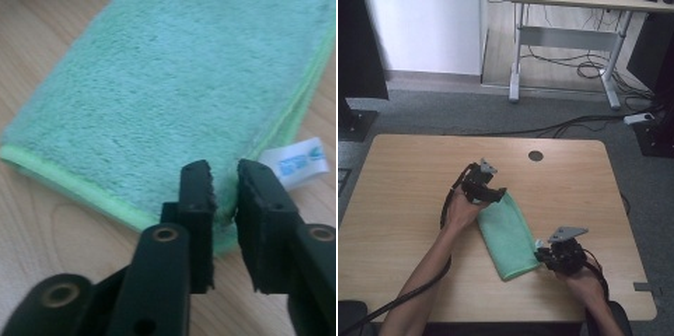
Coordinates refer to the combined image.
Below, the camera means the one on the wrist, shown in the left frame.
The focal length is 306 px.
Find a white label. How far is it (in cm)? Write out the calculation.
Pixel: (297, 163)
Edge pixels: (288, 146), (299, 184)
Span in the image = sqrt((299 - 288)^2 + (184 - 146)^2) = 40 px
Actual span: about 1.3 cm
Distance = focal length * actual span / span in the image = 306 * 1.3 / 40 = 9.9 cm
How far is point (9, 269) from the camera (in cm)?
12.6
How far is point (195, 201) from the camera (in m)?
0.078
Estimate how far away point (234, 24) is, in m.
0.166
